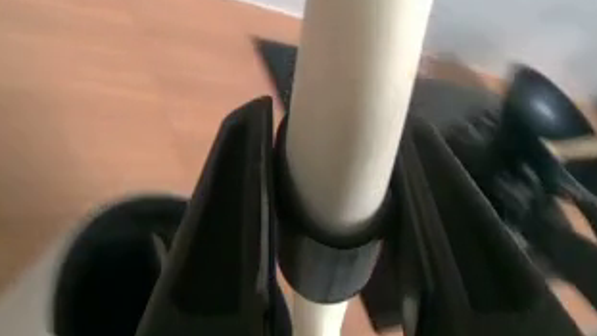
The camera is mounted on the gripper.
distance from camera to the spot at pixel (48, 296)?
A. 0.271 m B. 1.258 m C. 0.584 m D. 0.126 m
A. 0.271 m

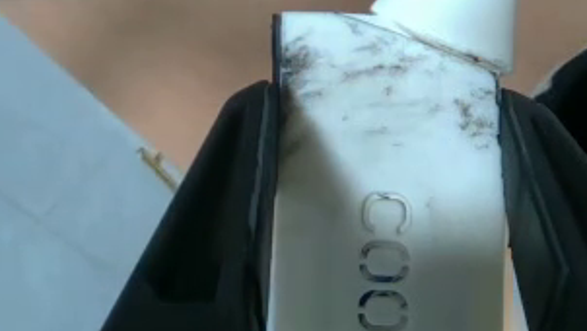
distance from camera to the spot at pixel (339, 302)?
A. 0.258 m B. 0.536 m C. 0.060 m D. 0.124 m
D. 0.124 m

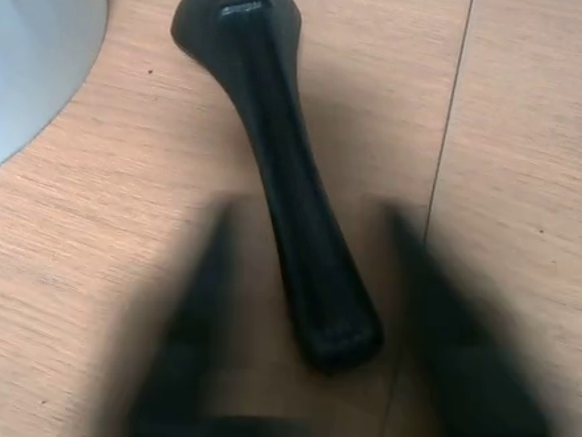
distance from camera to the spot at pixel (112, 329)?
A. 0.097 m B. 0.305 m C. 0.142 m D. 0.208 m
C. 0.142 m

